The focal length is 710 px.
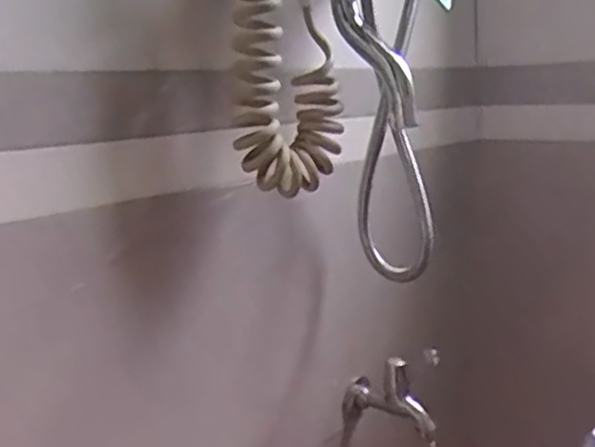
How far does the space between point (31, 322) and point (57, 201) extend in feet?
0.292

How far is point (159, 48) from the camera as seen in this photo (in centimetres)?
59.4

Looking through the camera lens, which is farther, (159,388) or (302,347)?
(302,347)

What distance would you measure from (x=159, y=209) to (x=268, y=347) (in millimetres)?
196

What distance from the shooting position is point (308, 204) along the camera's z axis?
0.714 m

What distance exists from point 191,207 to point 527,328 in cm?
55.4

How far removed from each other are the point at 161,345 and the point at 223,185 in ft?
0.485

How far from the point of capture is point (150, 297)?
586 millimetres

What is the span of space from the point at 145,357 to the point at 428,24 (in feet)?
1.766

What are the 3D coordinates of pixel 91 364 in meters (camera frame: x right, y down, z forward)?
(-0.155, 0.106, 0.538)

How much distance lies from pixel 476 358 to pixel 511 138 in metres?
0.302

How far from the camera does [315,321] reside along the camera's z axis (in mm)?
755

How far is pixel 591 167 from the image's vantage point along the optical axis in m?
0.901

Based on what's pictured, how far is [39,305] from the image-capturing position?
498 millimetres

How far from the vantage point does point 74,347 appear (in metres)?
0.526

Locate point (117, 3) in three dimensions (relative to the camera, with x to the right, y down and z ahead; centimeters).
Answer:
(-12.6, -15.4, 50.4)

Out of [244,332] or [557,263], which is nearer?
[244,332]

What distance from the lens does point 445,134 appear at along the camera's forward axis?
90.2 centimetres

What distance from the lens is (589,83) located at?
2.900ft

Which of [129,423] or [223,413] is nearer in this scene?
[129,423]

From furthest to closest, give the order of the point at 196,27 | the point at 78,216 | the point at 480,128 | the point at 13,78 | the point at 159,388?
the point at 480,128 → the point at 196,27 → the point at 159,388 → the point at 78,216 → the point at 13,78

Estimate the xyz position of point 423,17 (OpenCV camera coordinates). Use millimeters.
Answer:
(152, -248, 859)

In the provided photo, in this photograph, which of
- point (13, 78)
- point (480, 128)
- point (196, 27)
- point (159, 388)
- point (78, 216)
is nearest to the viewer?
point (13, 78)
